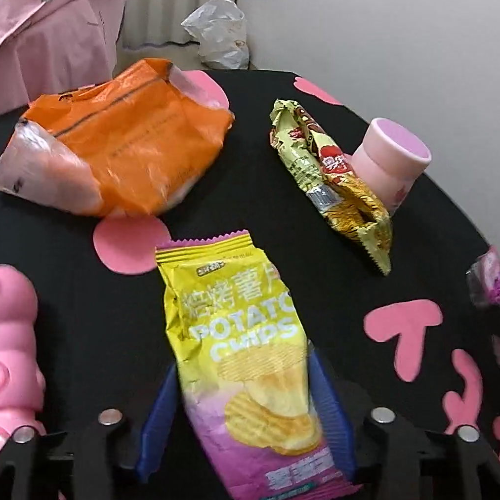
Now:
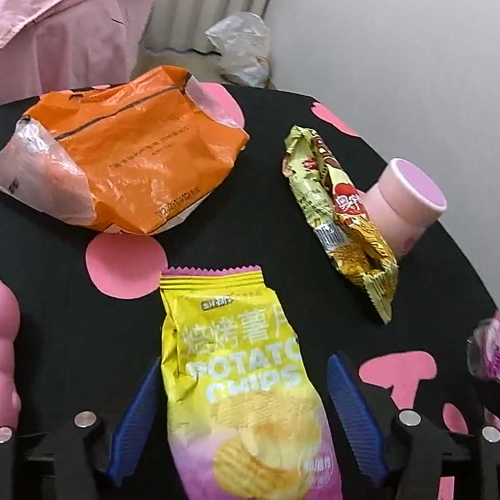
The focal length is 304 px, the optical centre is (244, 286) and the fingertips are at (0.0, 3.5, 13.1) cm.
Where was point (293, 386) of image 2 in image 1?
[291, 337]
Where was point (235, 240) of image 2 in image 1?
[232, 210]
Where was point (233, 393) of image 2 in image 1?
[236, 350]
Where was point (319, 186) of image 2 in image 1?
[307, 153]
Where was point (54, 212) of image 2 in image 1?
[60, 204]
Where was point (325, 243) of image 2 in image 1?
[318, 204]
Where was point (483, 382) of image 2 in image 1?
[487, 309]
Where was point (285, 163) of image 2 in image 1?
[272, 135]
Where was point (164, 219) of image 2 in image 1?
[164, 197]
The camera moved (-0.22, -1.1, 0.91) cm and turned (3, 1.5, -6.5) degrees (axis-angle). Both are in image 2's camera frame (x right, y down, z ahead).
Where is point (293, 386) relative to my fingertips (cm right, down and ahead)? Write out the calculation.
Same point in image 1: (291, 337)
Lens distortion: too large to triangulate
Depth by eye ≈ 11.2 cm
Right of the camera ≈ 1.9 cm
Down from the camera ≈ 3.9 cm
From the fingertips = (right, down, depth) - fingertips = (1.9, 3.9, 11.2) - (0.0, 3.5, 13.1) = (1.9, 0.4, -1.9) cm
Between the fingers? yes
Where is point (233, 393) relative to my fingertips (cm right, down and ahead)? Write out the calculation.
Same point in image 1: (236, 350)
Lens distortion: too large to triangulate
Depth by eye ≈ 10.5 cm
Right of the camera ≈ -0.4 cm
Down from the camera ≈ 3.9 cm
From the fingertips = (right, down, depth) - fingertips = (-0.4, 3.9, 10.5) - (0.0, 3.5, 13.1) = (-0.4, 0.4, -2.6) cm
Between the fingers? maybe
